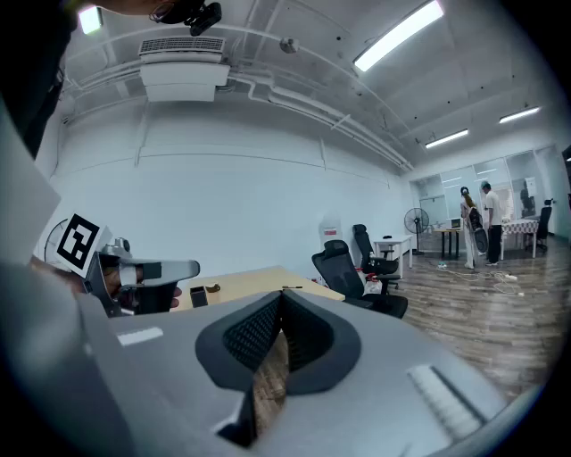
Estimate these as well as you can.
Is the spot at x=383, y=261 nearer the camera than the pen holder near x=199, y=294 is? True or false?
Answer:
False
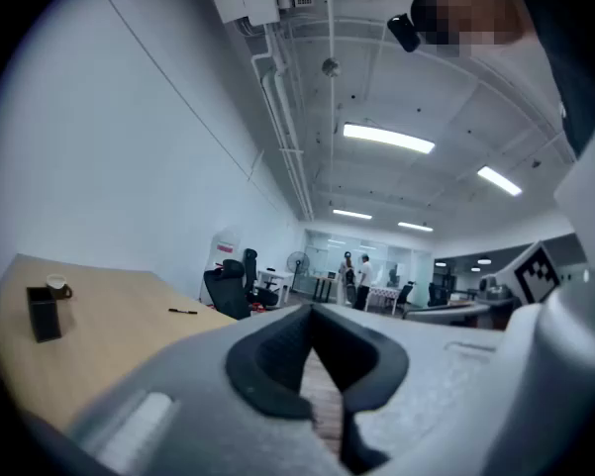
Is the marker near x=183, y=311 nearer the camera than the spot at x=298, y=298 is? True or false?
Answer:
True
